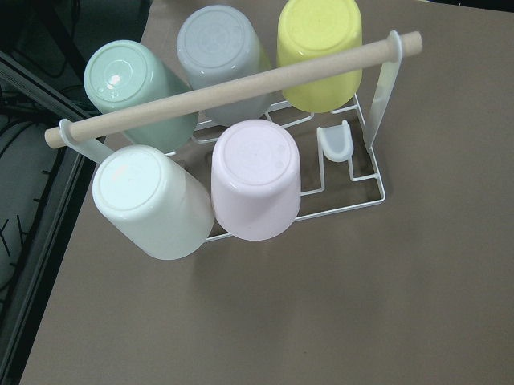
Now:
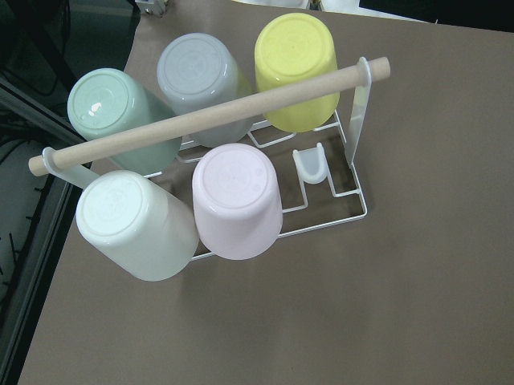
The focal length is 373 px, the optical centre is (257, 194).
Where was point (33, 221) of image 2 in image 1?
[40, 203]
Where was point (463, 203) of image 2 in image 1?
[484, 190]
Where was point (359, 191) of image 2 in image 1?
[377, 175]
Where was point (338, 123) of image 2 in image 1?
[357, 106]
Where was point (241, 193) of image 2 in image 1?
[262, 170]
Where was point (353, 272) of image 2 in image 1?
[369, 258]
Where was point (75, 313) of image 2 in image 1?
[86, 292]
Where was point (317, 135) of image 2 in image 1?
[337, 116]
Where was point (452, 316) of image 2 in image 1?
[469, 305]
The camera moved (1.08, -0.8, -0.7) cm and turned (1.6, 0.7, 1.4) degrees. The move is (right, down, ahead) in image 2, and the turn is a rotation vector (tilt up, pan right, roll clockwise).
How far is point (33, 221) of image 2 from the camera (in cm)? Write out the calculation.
Match in image 1: (40, 203)
Lens distortion: small
With the camera's turn undone = (40, 203) rotated by (-1.6, -0.7, -1.4) degrees = (34, 219)
Shift in y = 219 - 221 = -2 px, too small to triangulate
Depth by eye: about 125.1 cm
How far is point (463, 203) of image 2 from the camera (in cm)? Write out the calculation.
Match in image 1: (484, 190)
Lens distortion: small
With the camera's turn undone = (484, 190) rotated by (-1.6, -0.7, -1.4) degrees = (478, 195)
Shift in x = 478 - 463 = 15 px
Pixels from centre = 478 - 257 = 221 px
Depth = (focal length * move right - pixels from centre * move ahead) / shift = (373 * 1.08 - 221 * (-0.7)) / 15 = (402.84 - (-154.7)) / 15 = 557.54 / 15 = 37.2 cm
